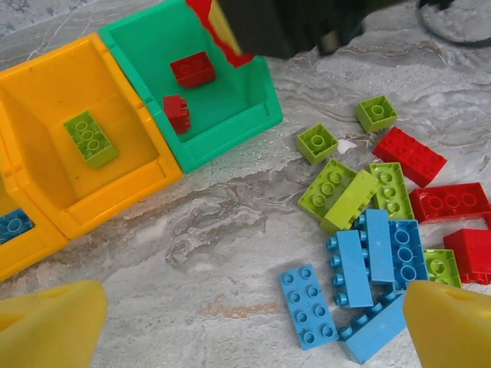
- To hold on to the blue brick at (372, 330) with a single half-width crop, which side should I cut away, left or right?
- left
- If this photo were cropped to just its right half, would most of the orange bin at (72, 80) survive the crop?
- no
